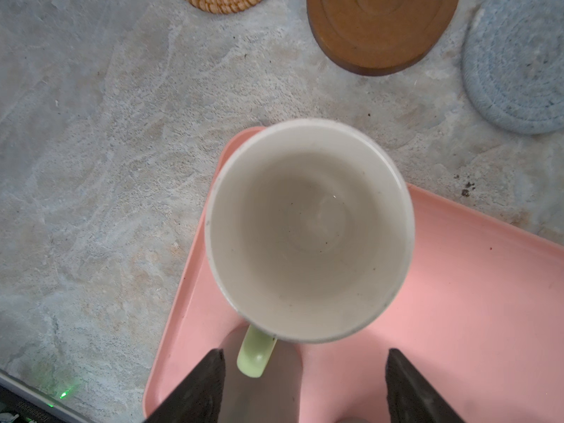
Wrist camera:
[request] Which way and how far, on each of its three axes, should the hand travel to reach the patterned pale coaster located at column 543, row 49? Round it. Spell it out.
[reply] Eighteen centimetres right, then twelve centimetres up, then fourteen centimetres forward
